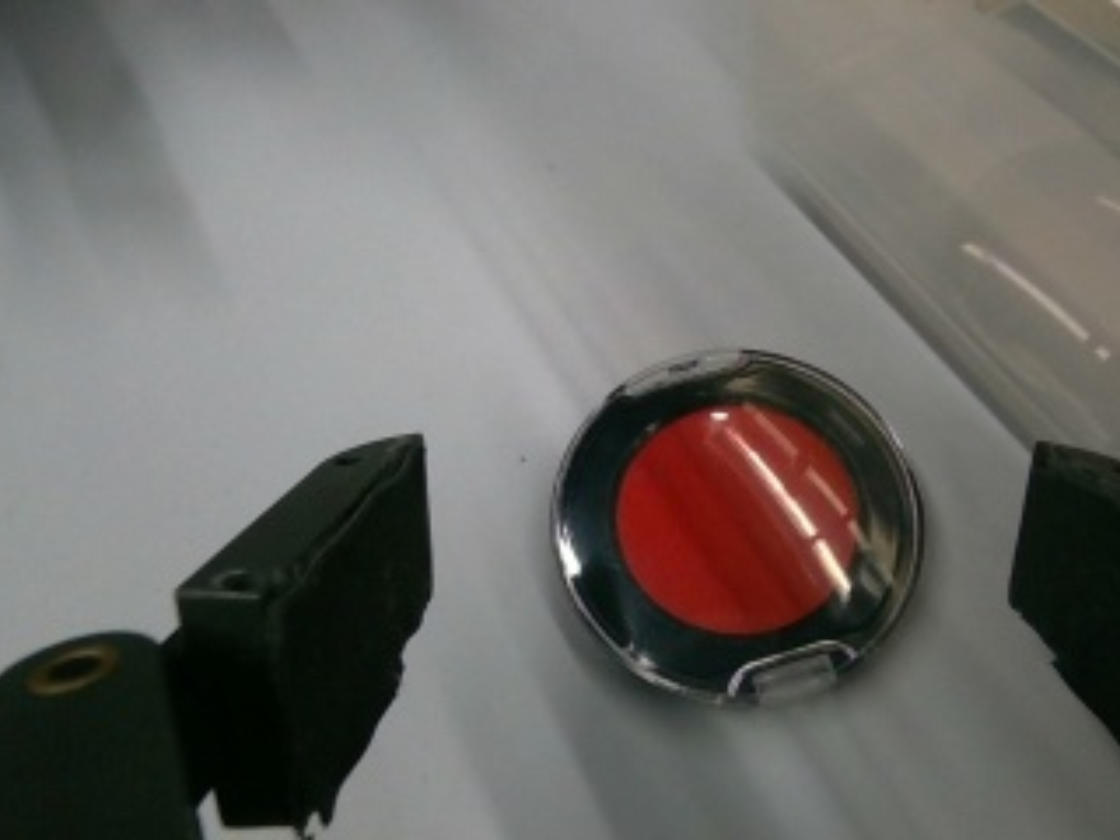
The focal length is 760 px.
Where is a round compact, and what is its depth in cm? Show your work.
Position in the image: (736, 498)
Endpoints: (554, 526), (918, 526)
Span in pixels = 918 − 554 = 364 px
Real span ≈ 6.1 cm
Distance from the camera = focal length × real span ÷ span in pixels = 760 × 6.1 ÷ 364 = 12.7 cm
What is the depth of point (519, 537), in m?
0.137
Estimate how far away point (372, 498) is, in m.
0.076
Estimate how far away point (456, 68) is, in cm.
19.3
